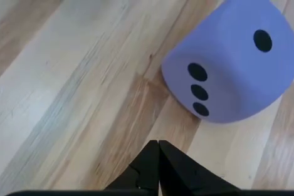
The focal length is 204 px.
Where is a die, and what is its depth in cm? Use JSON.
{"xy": [231, 66], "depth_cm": 12.8}
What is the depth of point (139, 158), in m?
0.082
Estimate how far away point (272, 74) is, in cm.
13.7
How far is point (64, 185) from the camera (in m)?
0.163
